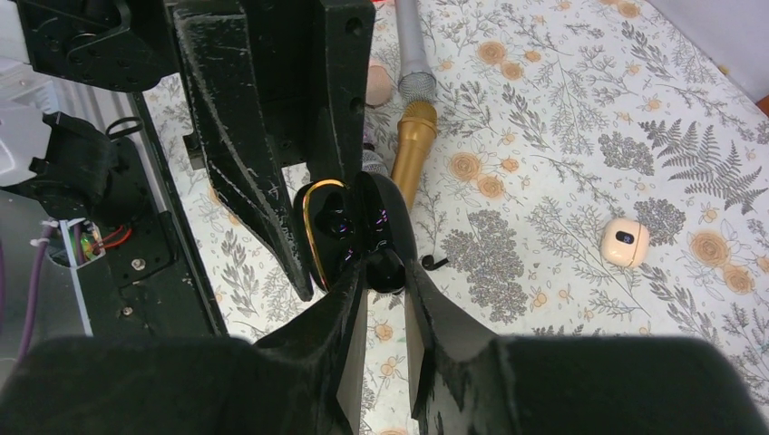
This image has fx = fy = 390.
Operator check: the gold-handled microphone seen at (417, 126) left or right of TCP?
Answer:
Right
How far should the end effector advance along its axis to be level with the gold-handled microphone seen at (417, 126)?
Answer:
30.2 cm
